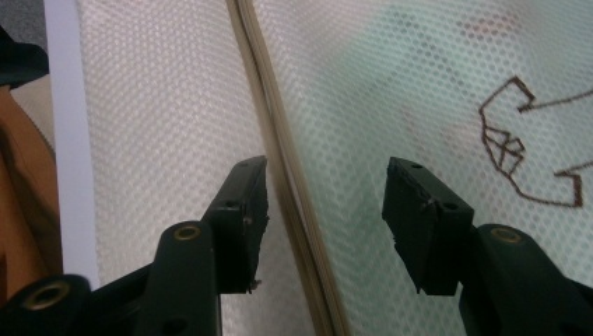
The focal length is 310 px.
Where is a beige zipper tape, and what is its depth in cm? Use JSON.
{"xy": [327, 315], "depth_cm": 12.4}
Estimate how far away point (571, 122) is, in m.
0.13
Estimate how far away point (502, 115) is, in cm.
13.9
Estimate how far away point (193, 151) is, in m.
0.14
